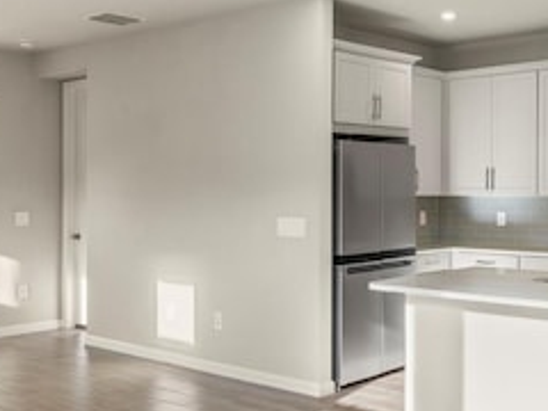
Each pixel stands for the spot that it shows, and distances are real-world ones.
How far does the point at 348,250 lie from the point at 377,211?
0.41 metres

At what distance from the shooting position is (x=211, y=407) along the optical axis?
5.17 m

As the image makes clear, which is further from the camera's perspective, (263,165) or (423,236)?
(423,236)

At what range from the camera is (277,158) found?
5.61 meters

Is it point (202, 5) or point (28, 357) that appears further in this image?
point (28, 357)

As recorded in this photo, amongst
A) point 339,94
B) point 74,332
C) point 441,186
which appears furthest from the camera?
point 74,332

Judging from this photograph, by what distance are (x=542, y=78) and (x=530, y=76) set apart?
105 mm

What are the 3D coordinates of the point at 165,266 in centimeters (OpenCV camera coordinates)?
(-84, 48, 656)

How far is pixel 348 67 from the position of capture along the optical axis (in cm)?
550

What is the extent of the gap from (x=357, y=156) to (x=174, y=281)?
193 cm

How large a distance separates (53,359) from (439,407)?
3.81 meters

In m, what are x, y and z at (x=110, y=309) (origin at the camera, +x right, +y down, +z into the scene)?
(-1.37, 0.90, 7.15)

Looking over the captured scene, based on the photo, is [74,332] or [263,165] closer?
[263,165]

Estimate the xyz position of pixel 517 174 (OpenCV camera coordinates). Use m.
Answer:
(2.05, -0.26, 6.34)

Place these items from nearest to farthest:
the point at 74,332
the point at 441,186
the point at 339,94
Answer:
the point at 339,94
the point at 441,186
the point at 74,332

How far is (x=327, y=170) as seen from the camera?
17.6ft

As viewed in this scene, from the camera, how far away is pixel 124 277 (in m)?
7.01

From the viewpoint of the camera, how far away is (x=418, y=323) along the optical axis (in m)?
4.22

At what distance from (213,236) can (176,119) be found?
102 cm

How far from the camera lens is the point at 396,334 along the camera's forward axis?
5.83 m

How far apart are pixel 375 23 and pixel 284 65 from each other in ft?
3.89

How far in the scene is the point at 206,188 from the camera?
617cm

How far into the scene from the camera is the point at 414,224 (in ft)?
19.7
